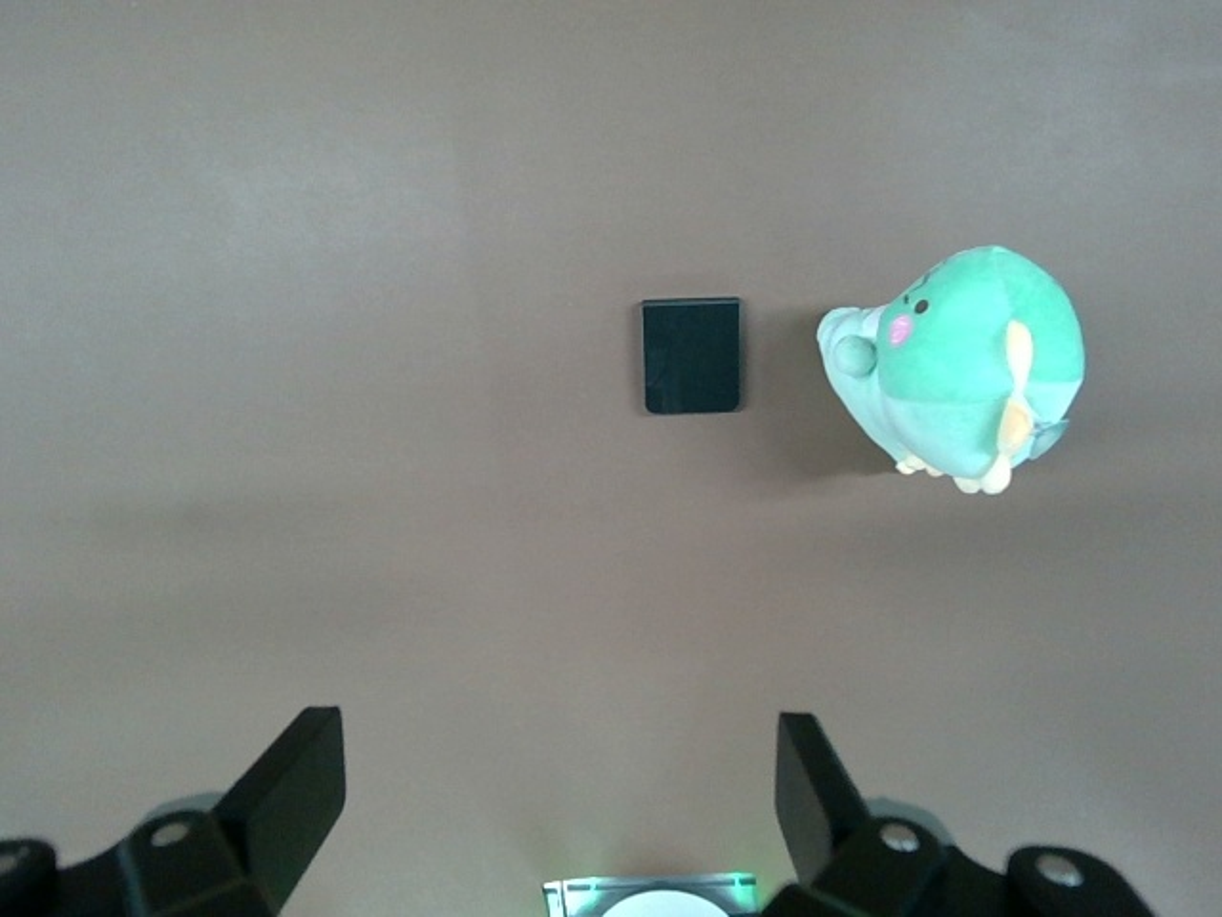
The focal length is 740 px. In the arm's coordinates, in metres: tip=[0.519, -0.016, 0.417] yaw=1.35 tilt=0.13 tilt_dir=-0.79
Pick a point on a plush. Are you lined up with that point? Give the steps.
Plush: pixel (961, 373)
Where the gripper would land: (632, 419)
Error right in the picture ≈ 0.175 m
Error up in the picture ≈ 0.054 m
Picture right, in the arm's axes = (cos(yaw), sin(yaw)) = (cos(1.35), sin(1.35)) = (0.219, 0.976)
Picture up, in the arm's axes = (-sin(yaw), cos(yaw)) = (-0.976, 0.219)
Move = error right × picture right + error up × picture up = 0.175 × (0.219, 0.976) + 0.054 × (-0.976, 0.219) = (-0.014, 0.183) m
New position = tip + move = (0.519, -0.016) + (-0.014, 0.183) = (0.505, 0.167) m
Distance to move = √((-0.014)² + 0.183²) = 0.184 m
Lined up (within 0.02 m)? 0.184 ≥ 0.02, so no
